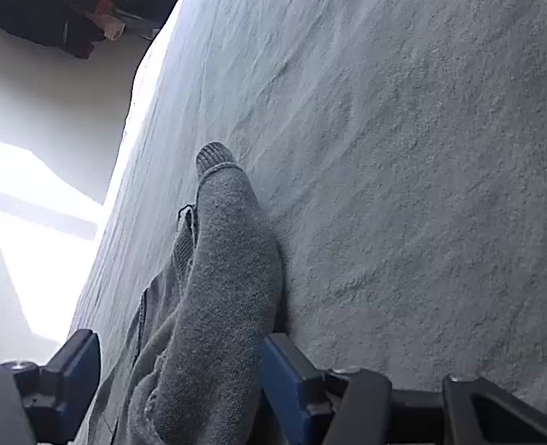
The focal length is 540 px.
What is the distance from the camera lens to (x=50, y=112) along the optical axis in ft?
7.525

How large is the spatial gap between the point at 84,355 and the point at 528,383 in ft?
0.373

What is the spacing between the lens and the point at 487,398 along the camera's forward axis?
8.5 cm

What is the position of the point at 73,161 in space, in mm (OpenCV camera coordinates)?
(-874, -272, 2253)

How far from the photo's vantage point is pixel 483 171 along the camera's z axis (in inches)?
6.81

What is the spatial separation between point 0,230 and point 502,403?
2.169 meters

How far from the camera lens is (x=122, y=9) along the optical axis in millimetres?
2451

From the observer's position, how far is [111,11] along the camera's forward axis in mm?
2398

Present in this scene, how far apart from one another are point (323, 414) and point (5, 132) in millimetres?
2392

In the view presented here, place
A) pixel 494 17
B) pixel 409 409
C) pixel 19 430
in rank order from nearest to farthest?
pixel 19 430, pixel 409 409, pixel 494 17

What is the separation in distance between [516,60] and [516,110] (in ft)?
0.063

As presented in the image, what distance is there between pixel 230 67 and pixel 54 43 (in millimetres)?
2134

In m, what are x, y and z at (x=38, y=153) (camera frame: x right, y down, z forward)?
(-1.012, -0.301, 2.176)

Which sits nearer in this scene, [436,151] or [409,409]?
[409,409]

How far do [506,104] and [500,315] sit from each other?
0.070 m

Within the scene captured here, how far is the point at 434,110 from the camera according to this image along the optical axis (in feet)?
0.688

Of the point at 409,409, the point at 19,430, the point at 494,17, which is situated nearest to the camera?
the point at 19,430

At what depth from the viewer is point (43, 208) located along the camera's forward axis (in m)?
2.084

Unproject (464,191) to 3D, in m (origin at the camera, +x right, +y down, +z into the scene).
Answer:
(0.067, -0.010, 0.180)

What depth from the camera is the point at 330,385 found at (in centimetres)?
10.5

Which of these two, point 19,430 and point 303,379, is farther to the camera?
point 303,379

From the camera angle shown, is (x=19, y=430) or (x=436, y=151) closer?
(x=19, y=430)

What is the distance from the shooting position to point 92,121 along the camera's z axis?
7.815 ft
